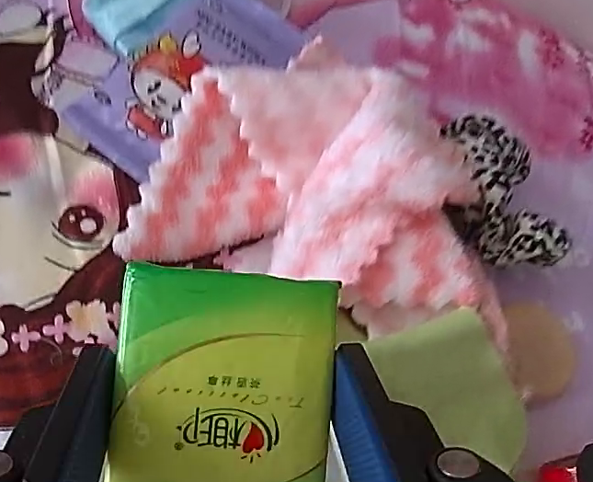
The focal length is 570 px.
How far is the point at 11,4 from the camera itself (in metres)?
0.248

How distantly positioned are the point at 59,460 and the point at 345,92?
187 mm

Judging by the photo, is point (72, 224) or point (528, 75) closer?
point (72, 224)

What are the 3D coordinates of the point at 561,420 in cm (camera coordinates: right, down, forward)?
(13.0, 8.7, 24.4)

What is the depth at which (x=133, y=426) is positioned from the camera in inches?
4.21

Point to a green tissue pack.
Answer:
[221,415]

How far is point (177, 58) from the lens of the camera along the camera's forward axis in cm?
23.6

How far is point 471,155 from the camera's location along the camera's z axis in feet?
0.817

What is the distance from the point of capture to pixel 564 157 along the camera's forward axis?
32.7 centimetres

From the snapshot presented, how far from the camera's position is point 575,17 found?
40.6 centimetres

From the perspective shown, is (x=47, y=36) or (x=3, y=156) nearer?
(x=3, y=156)

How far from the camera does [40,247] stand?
208mm

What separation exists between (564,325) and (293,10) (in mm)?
229

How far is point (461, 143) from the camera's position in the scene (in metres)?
0.254

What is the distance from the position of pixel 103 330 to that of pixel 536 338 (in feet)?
0.611

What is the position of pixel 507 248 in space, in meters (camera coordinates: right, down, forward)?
(0.093, 0.004, 0.235)

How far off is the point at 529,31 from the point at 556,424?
283mm

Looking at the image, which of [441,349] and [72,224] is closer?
[441,349]
